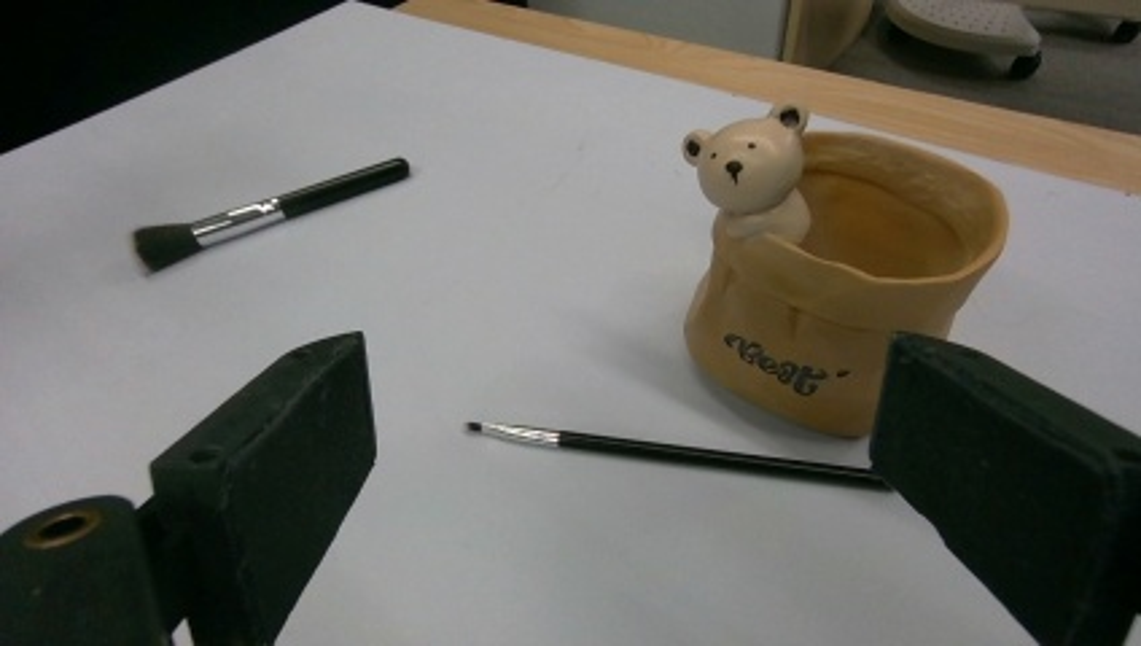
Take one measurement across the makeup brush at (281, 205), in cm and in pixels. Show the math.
Physical size ≈ 14.3 cm
Endpoints: (139, 253), (407, 163)
Size in the image = √((407 − 139)² + (253 − 163)²) = 283 px
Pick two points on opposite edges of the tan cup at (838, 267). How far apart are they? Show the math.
Physical size ≈ 9.5 cm
Endpoints: (751, 400), (916, 148)
Size in the image = √((916 − 751)² + (400 − 148)²) = 301 px
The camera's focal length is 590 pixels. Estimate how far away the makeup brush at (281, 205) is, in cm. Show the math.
Distance = focal length × physical size ÷ size in the image = 590 × 14.3 ÷ 283 = 29.8 cm
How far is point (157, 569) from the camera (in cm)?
5.8
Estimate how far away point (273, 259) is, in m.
0.300
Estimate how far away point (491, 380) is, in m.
0.234
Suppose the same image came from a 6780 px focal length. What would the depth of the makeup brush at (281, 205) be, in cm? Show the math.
Distance = focal length × physical size ÷ size in the image = 6780 × 14.3 ÷ 283 = 342.6 cm
